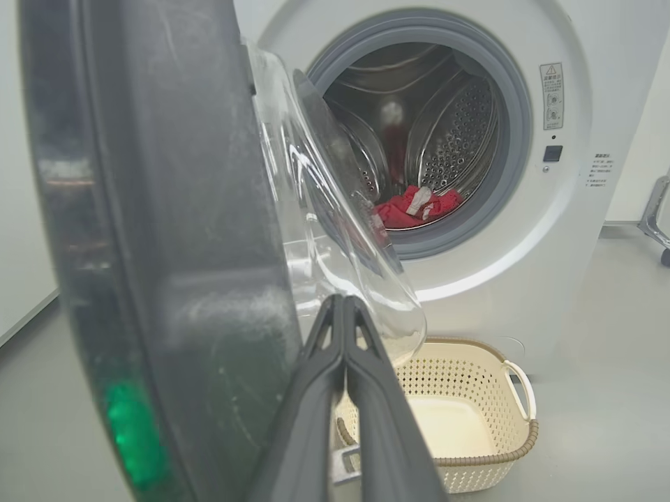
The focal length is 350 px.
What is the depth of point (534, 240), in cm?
48.3
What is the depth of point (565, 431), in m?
0.557
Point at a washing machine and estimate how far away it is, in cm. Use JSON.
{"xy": [556, 56], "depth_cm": 37.6}
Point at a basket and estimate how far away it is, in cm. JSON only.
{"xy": [479, 427], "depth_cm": 56.1}
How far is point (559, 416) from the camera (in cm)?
58.1
